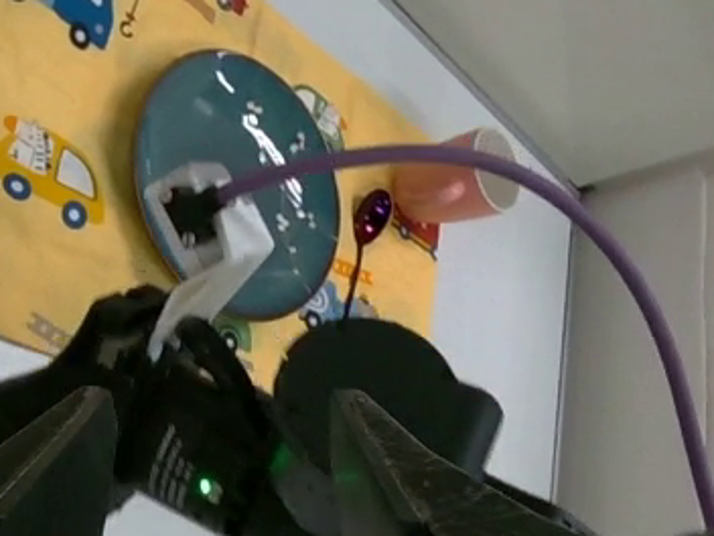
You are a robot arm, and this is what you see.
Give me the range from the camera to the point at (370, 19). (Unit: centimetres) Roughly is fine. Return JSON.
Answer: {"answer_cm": 83}
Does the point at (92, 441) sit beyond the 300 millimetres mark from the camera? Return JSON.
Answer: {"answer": false}
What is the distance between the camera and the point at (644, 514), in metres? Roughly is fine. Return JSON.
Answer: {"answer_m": 0.94}
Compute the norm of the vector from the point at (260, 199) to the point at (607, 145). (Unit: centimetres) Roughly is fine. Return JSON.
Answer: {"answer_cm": 60}
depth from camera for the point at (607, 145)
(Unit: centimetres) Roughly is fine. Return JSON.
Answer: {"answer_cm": 109}
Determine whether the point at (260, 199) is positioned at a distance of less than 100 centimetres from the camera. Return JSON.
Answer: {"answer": true}
